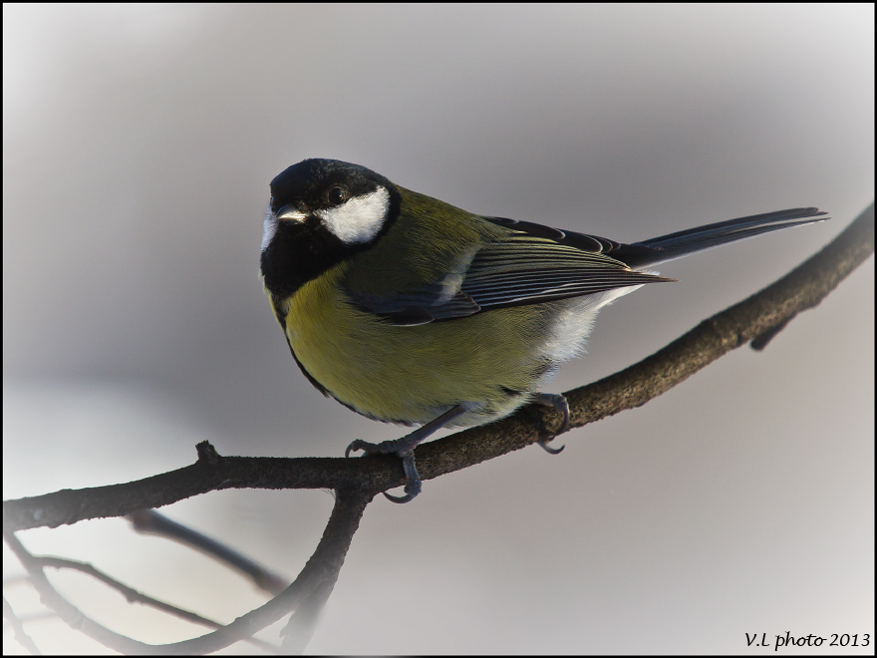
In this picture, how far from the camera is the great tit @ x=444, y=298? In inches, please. Around 7.4in
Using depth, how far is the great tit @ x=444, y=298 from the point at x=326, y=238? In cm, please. Around 2.7cm
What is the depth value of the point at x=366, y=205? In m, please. Around 0.188m
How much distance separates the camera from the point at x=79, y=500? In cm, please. Around 14.1cm
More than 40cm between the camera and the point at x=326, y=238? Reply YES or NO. NO
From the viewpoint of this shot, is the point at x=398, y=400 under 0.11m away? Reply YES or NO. NO
